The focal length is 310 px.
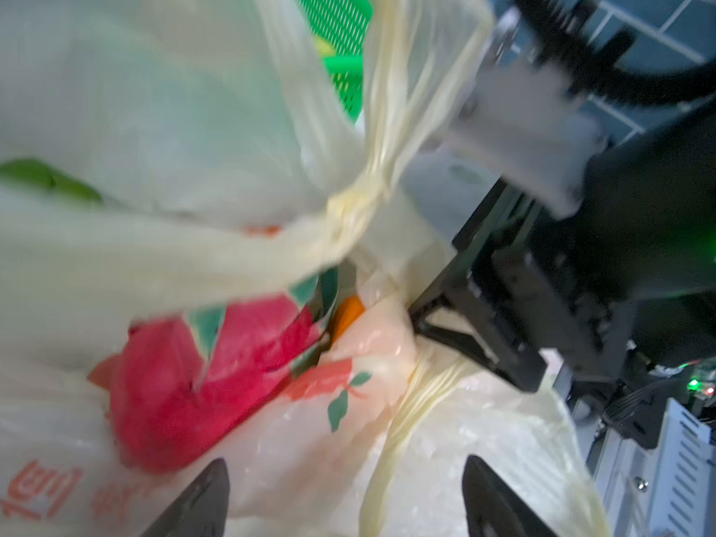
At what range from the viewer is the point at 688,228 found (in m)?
0.084

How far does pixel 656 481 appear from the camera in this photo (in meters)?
0.245

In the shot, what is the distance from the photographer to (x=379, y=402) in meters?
0.151

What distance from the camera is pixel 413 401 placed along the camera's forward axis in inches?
6.13

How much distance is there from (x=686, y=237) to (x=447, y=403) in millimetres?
108

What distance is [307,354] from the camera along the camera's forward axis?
0.535 ft

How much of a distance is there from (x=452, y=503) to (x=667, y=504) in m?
0.226

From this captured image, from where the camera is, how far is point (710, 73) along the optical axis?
9.2 centimetres

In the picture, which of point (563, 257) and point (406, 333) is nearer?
point (563, 257)

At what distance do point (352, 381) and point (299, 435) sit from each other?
3.2 cm

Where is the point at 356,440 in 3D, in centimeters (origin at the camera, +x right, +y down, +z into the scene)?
(-0.1, 7.7, 14.3)

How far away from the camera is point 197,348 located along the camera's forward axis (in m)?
0.128

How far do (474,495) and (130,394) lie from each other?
5.42 inches

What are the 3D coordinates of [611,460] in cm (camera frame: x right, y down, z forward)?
(20.2, 14.3, 24.6)

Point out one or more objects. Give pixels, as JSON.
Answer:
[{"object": "plastic bag", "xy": [463, 445]}]

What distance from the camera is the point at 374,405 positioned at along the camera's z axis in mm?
149

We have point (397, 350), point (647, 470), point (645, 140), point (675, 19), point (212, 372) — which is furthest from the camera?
point (675, 19)
